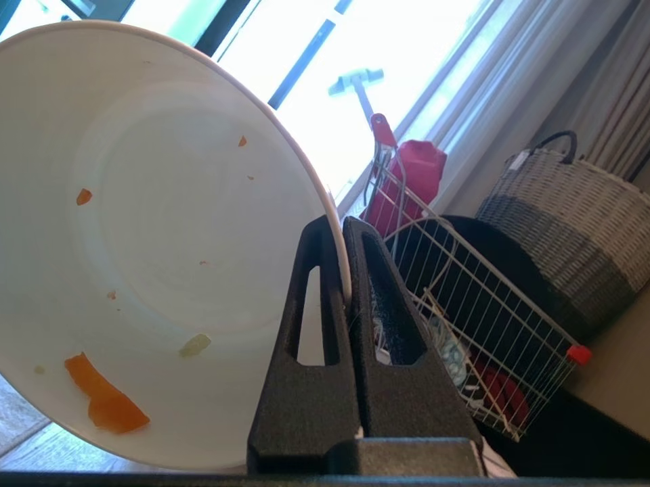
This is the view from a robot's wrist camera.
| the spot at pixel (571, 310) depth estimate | 35.8 inches |
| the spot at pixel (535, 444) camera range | 38.4 inches |
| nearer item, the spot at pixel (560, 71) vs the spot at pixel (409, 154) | The spot at pixel (409, 154) |
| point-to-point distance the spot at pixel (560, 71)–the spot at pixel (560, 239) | 23.6 inches |
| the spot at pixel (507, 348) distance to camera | 36.8 inches |
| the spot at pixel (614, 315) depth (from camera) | 38.3 inches |
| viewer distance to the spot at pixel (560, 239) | 36.0 inches |
